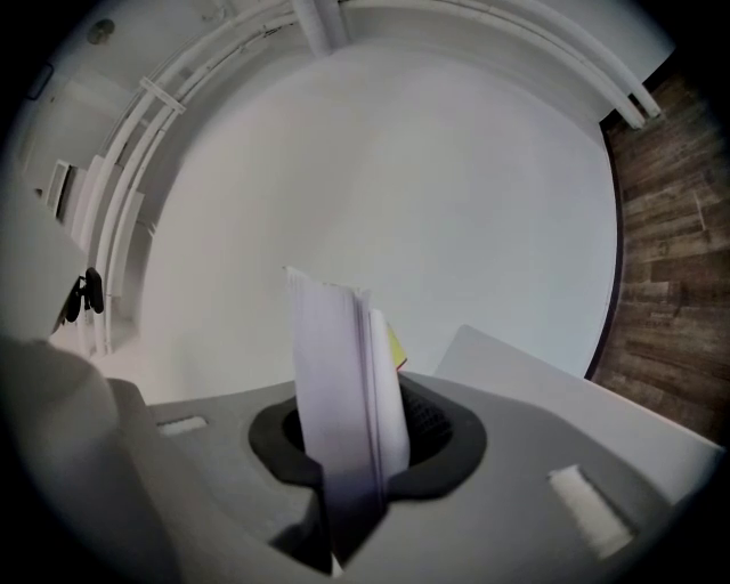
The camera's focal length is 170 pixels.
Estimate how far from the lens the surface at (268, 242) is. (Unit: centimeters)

~51.6 cm.

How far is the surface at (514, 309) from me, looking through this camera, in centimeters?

~41.0 cm.

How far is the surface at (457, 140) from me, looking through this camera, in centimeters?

~42.5 cm.

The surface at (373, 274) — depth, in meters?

~0.470 m.

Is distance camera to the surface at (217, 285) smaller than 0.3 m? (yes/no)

No.

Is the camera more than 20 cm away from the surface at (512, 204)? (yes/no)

Yes.

